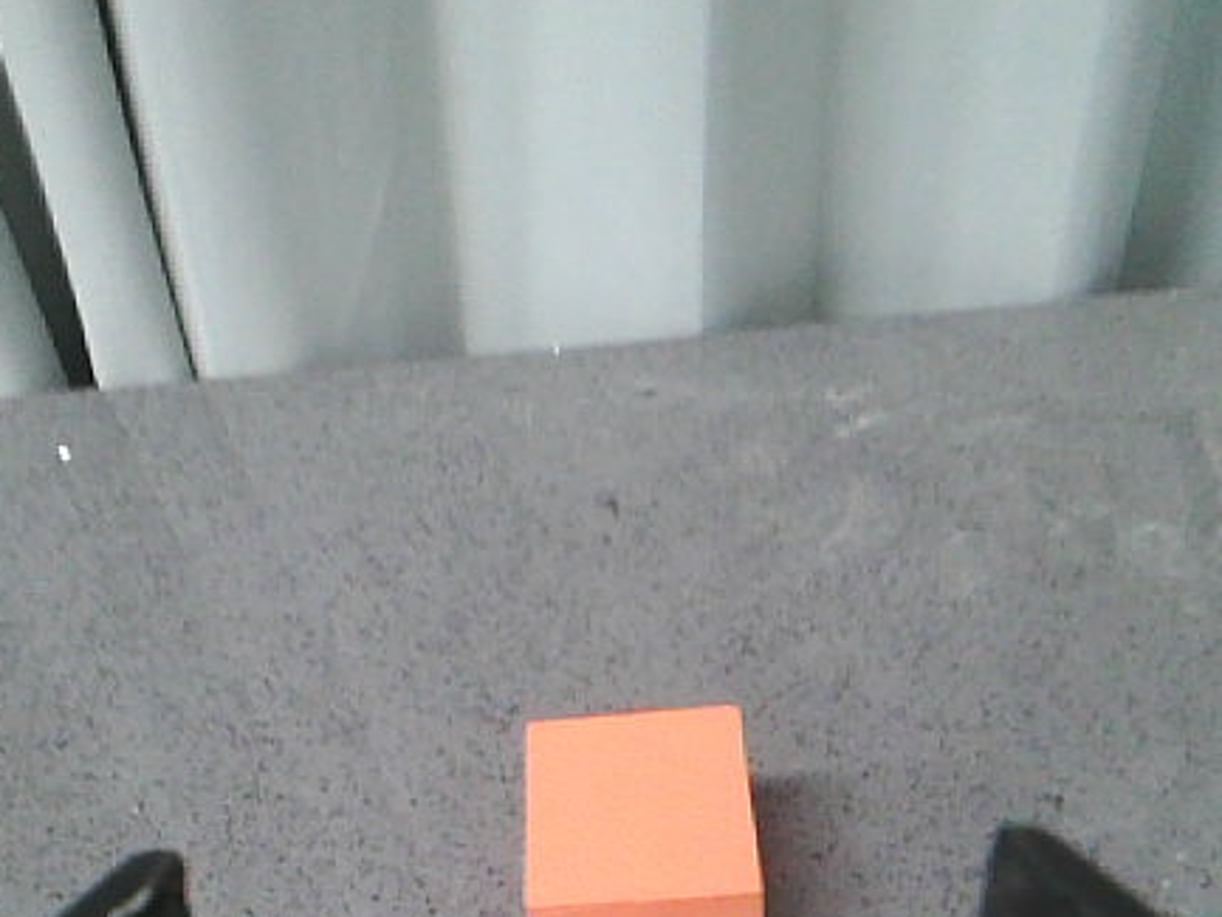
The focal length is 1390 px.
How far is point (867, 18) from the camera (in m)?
0.55
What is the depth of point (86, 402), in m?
0.62
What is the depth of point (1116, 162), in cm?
59.2
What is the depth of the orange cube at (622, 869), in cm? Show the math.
Physical size ≈ 5.7 cm
Edges: (526, 877), (757, 858)
Apparent size = sqrt((757 - 526)^2 + (877 - 858)^2) = 232 px
Distance = focal length * physical size / apparent size = 1390 * 5.7 / 232 = 34.2 cm
